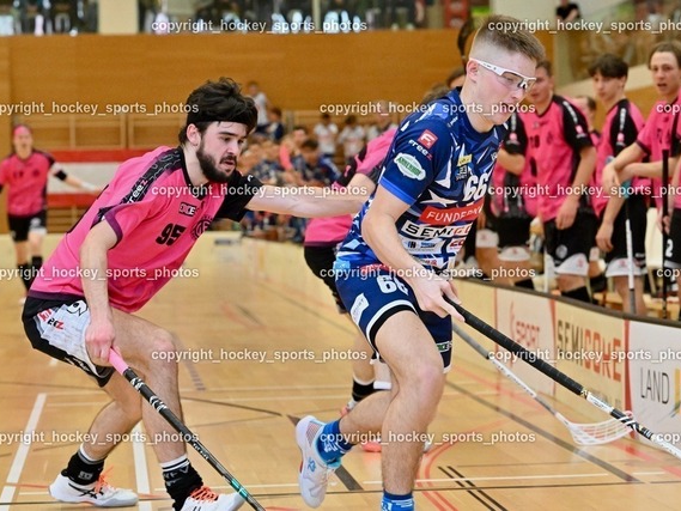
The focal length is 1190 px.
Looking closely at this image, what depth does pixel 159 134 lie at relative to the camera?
27.9 m

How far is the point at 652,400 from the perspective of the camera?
21.5 feet

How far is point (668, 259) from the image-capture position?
24.4 ft

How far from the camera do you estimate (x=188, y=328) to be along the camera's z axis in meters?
13.1

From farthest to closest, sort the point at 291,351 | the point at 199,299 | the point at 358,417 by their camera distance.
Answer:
the point at 199,299, the point at 291,351, the point at 358,417

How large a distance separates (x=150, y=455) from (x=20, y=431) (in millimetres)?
1210

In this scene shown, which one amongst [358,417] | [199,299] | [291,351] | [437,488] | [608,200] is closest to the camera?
[358,417]

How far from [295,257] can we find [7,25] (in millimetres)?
12704

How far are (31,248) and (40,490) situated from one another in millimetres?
10515

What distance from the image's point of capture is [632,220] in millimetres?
8620

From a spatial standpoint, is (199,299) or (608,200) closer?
(608,200)

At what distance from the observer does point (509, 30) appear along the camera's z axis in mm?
4432

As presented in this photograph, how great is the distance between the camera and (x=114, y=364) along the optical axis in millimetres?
4608

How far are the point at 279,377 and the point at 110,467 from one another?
3.36 meters

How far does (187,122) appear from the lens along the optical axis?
4.94m

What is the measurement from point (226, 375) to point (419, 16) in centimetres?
1932

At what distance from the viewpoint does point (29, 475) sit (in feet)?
19.6

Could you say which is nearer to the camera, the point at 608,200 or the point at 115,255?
the point at 115,255

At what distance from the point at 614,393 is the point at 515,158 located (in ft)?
9.89

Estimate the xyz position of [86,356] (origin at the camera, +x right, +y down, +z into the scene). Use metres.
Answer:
(-1.02, 0.41, 4.80)

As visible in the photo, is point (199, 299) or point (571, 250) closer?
point (571, 250)

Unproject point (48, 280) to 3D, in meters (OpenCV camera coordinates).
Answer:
(-1.23, 0.11, 5.03)

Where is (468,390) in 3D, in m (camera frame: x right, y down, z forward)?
(0.93, 0.98, 8.60)
